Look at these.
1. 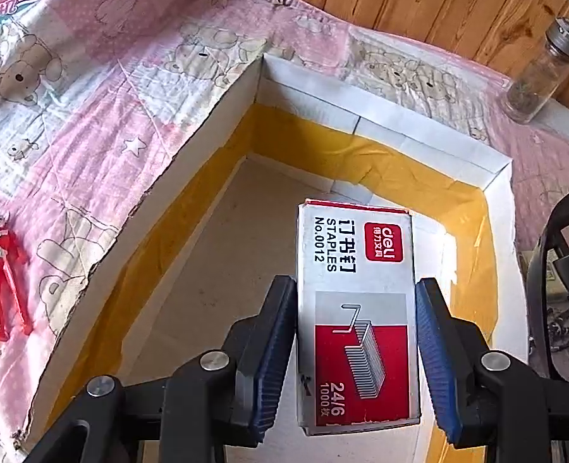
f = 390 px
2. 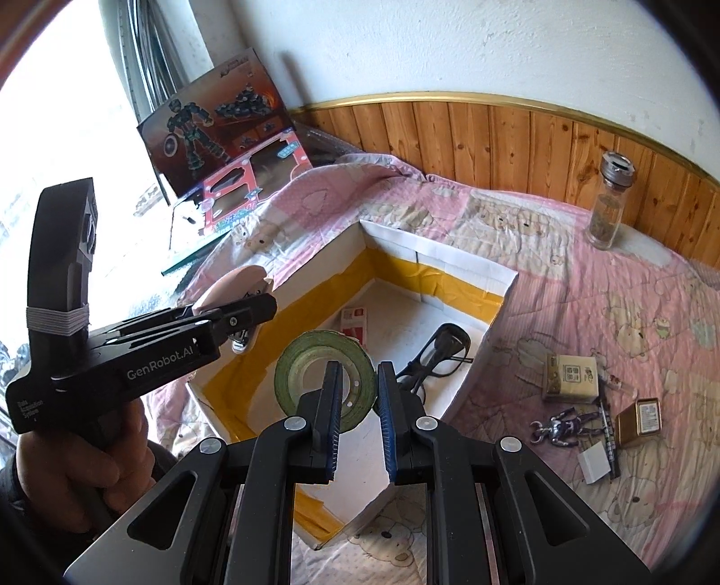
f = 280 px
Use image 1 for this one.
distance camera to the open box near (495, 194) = 284 mm
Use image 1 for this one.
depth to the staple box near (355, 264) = 117 mm
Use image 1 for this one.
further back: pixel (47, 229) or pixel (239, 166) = Pixel (239, 166)
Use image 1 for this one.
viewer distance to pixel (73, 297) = 279 mm
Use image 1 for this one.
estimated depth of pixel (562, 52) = 405 mm
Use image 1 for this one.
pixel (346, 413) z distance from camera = 102 mm
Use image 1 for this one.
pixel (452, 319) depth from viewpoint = 94 mm
